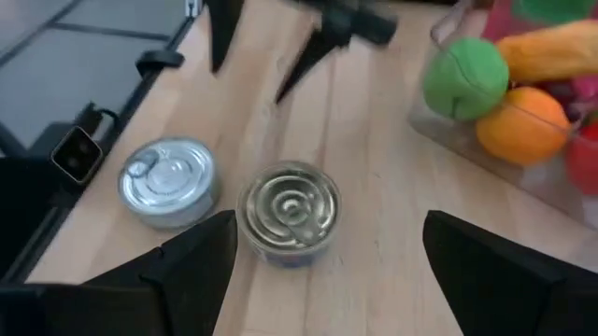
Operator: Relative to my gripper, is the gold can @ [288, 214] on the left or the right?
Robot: Left
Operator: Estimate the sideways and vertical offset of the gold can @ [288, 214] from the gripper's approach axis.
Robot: Left 20 mm, down 60 mm
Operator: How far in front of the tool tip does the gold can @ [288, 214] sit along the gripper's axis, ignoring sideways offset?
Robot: 113 mm
